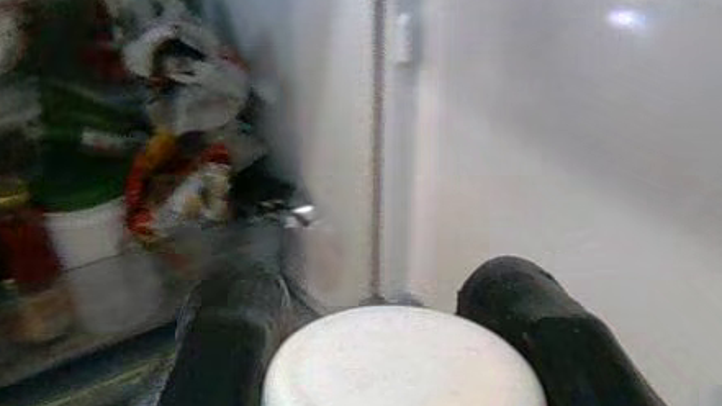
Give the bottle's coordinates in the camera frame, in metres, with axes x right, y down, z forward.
[-0.269, -0.016, 0.568]
